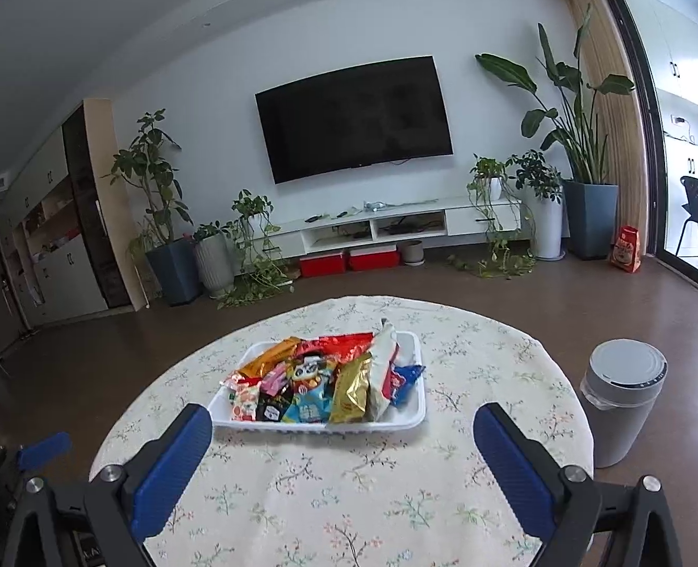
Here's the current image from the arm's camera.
Question: Which of the surface at [482, 102] and the surface at [452, 342] is the camera farther from?
Answer: surface at [482, 102]

Question: i need the depth for the surface at [593, 167]
(Unit: meters) No need to be exact.
Answer: 1.6

Question: How far does the surface at [154, 241] lie from the point of view of this shot? (Unit: meters) No need to be exact.
Answer: 2.5

Question: How much more remote from the camera is the surface at [320, 299] than the surface at [203, 386]? (Unit: meters) No need to be exact.
Answer: 1.5

Question: Taking 0.1 meters as the threshold, is the surface at [253, 509] beyond it from the camera? Yes or no?
Answer: Yes

Question: I'd like to know the distance between the surface at [253, 509] and the surface at [593, 167]. (Unit: meters) No need to be exact.
Answer: 2.4

Question: how far between the surface at [320, 299] and the surface at [452, 342]
(Unit: meters) No need to be exact.
Answer: 1.6

